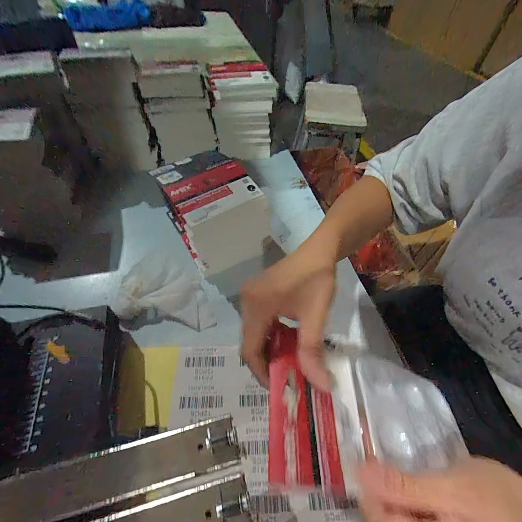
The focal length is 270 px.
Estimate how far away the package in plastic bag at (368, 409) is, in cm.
20.8
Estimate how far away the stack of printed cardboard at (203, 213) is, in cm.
37.0
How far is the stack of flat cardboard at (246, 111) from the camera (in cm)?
52.0
